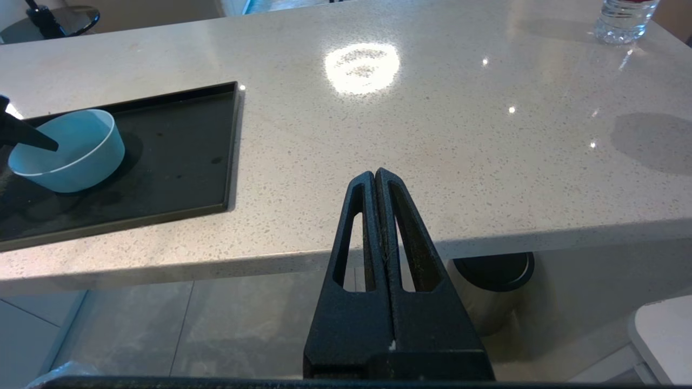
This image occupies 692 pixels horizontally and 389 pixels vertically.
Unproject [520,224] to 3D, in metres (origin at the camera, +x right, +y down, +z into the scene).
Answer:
(0.162, 0.024, 0.322)

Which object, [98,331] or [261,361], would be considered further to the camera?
[98,331]

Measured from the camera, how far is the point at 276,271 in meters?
0.338

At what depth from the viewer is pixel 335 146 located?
1.368 feet

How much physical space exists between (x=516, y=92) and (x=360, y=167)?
23.7 cm

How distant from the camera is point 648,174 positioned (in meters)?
0.342

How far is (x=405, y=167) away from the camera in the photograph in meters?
0.384

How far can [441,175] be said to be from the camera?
0.370 meters

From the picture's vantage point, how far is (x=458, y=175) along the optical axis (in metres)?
0.368

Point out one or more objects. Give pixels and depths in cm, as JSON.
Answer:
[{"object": "counter", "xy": [432, 134], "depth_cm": 41.3}]

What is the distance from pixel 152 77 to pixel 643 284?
876 millimetres

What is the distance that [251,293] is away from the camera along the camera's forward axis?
1.164 m

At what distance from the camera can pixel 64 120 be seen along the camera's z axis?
0.435m

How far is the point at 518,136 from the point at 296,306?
912mm

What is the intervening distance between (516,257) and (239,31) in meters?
0.796

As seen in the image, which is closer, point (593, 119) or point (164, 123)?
point (593, 119)

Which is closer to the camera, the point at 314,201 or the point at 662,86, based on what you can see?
the point at 314,201

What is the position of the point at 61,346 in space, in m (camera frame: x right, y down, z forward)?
(-0.919, 0.474, 1.101)
